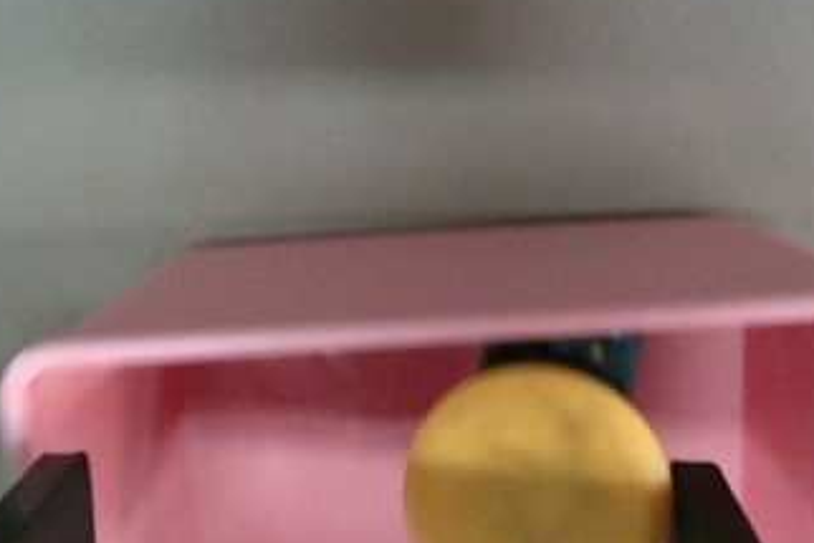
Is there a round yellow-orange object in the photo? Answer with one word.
Yes

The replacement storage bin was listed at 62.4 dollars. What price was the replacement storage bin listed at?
62.4 dollars

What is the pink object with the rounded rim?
It is an open container, like a bin or box.

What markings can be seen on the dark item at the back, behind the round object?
It has a few small yellowish specks on its dark surface.

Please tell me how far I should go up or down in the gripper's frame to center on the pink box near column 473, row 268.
Go 31 mm up.

